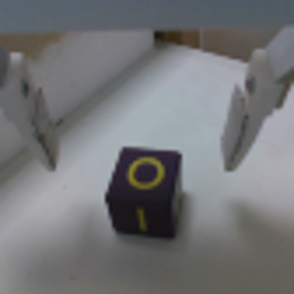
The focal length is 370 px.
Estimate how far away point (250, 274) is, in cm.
18.0
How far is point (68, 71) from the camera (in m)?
0.252
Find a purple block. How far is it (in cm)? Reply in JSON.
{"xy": [145, 197], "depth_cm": 17.1}
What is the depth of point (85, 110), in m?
0.269
